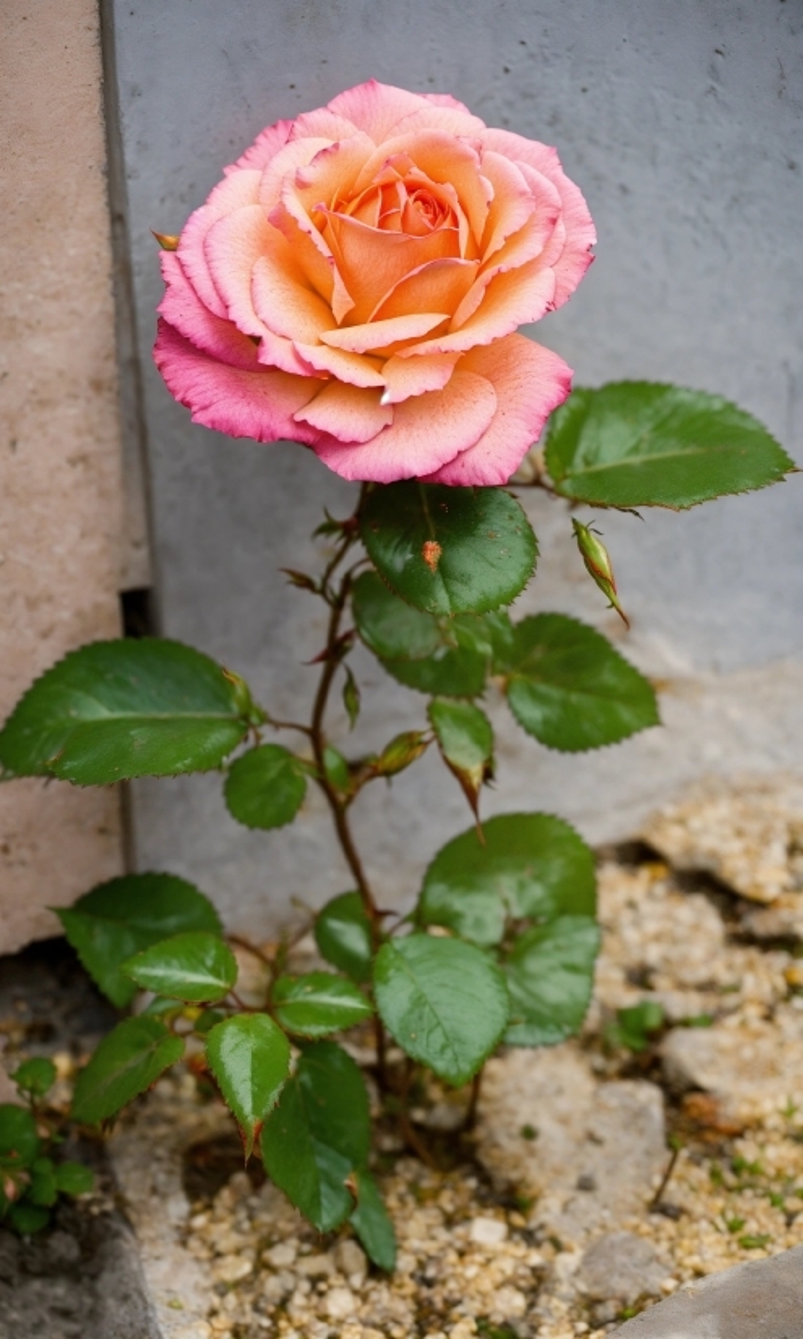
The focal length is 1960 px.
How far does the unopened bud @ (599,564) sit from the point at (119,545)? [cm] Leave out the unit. 16.8
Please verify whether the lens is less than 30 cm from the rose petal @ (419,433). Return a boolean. false
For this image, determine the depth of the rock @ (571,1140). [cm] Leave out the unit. 57.2
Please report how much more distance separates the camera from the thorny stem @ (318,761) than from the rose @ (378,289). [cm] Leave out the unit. 7.5
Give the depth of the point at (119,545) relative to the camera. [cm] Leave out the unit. 55.3
